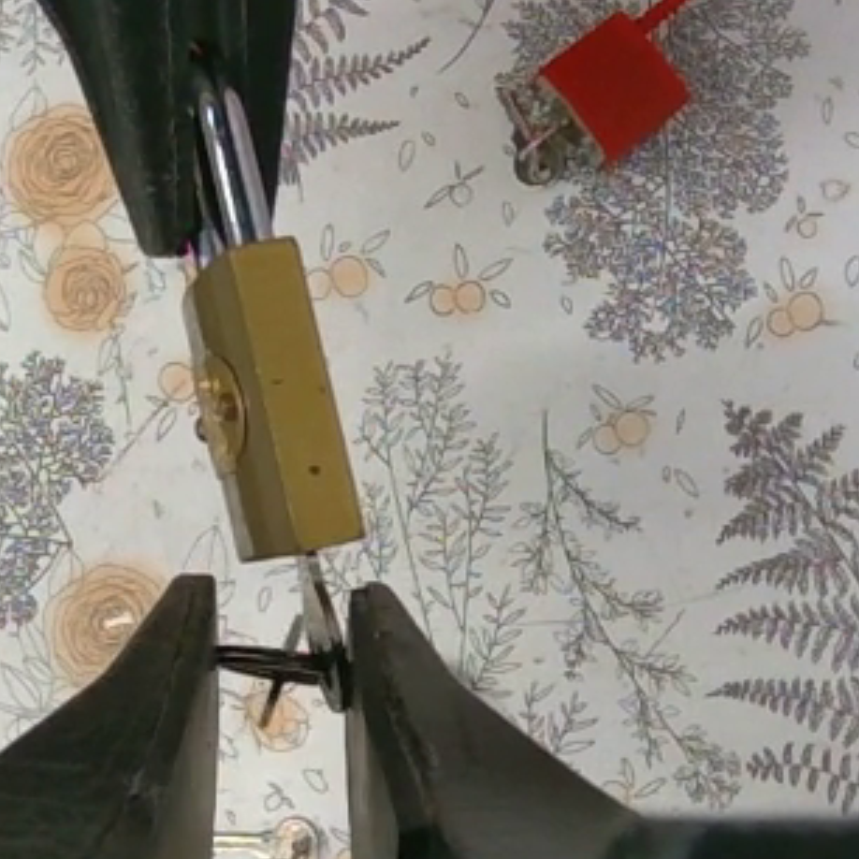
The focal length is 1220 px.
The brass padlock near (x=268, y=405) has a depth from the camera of 12cm.
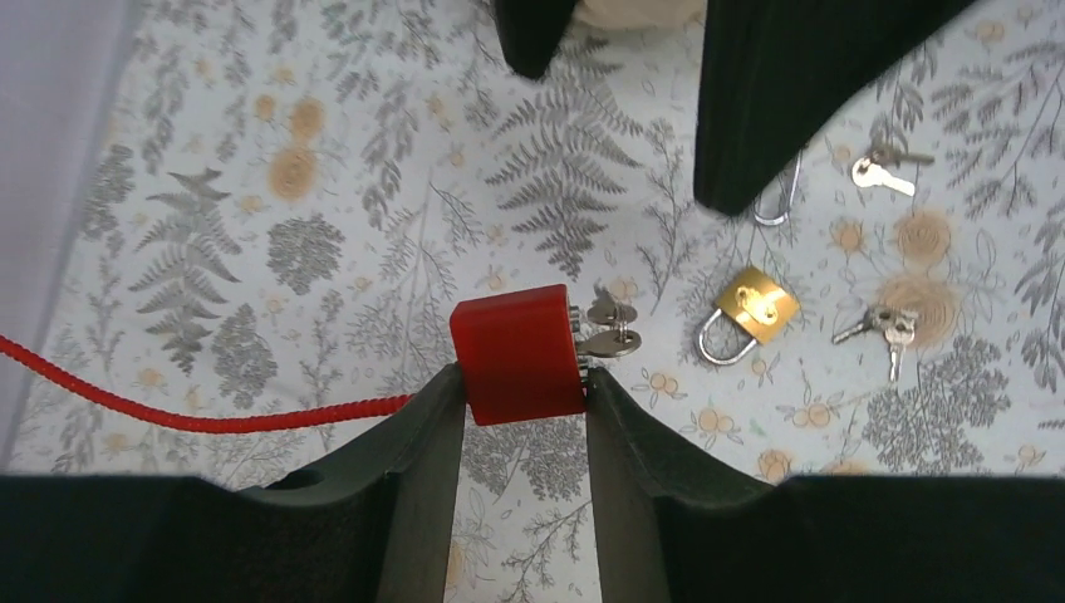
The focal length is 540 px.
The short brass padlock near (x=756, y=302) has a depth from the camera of 31cm.
